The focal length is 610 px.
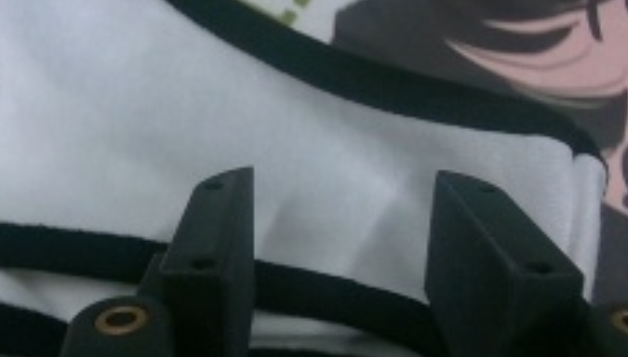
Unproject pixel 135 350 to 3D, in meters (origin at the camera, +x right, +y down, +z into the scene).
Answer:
(-0.018, 0.017, 0.060)

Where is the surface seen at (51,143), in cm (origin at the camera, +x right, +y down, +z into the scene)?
(-4.6, -0.6, 10.3)

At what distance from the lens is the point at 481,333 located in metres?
0.078

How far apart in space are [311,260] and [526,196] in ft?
0.123

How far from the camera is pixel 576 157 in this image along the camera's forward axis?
11.4cm

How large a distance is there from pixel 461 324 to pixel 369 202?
0.025 m

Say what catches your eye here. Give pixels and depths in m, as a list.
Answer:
- cloth (43, 87): 0.110 m

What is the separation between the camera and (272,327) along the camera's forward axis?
92 millimetres

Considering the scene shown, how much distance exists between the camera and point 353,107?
0.110 m

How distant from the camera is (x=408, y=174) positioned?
10.2cm

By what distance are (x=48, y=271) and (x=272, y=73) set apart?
52 mm

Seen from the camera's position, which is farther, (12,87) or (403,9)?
(403,9)

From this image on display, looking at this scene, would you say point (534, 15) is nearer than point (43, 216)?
No

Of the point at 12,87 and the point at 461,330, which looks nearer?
the point at 461,330

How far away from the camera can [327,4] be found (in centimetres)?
14.2

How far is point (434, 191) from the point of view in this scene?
0.312ft

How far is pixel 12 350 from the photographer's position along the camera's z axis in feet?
0.288

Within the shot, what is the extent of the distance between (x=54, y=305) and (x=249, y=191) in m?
0.035
